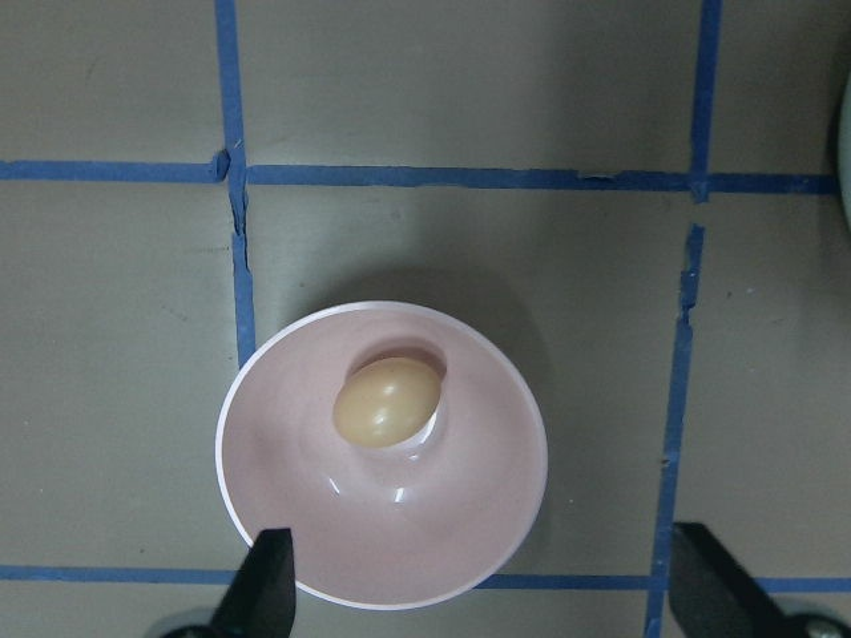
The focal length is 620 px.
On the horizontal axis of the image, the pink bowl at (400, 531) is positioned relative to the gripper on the left.
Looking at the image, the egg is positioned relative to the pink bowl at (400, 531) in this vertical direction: up.
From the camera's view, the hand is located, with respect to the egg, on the right.
